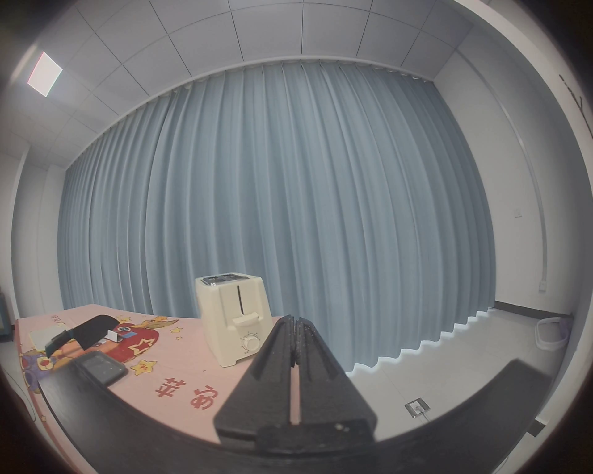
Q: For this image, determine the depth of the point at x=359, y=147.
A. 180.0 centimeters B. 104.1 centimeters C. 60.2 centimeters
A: B.
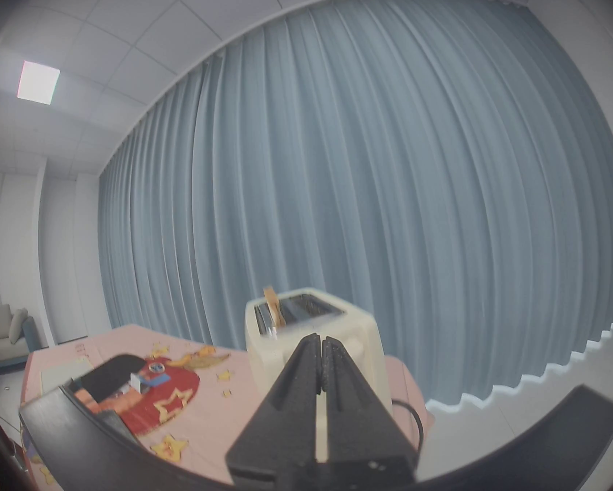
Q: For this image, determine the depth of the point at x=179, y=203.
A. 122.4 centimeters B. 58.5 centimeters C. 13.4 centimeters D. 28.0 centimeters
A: A.
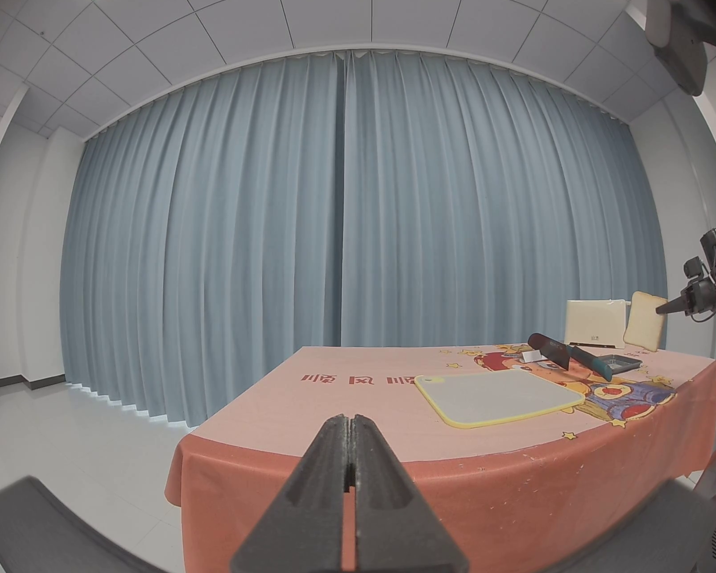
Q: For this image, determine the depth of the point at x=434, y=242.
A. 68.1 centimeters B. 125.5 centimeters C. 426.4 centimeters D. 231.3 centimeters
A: B.
